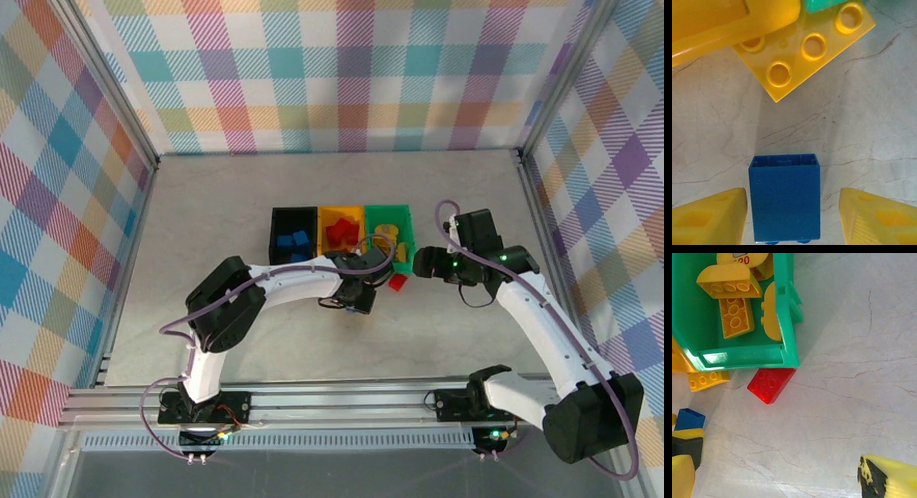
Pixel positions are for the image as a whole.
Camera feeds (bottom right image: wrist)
Tell me how much farther the gripper must advance to line up with the green bin near <735, 355>. In meters, please. Just the number.
0.148
quick check: the green bin near <735, 355> left or right of the tool tip
left
Say whether the red brick near <771, 384> is less than 0.06 m from the pincer tips. Answer yes or no.
no
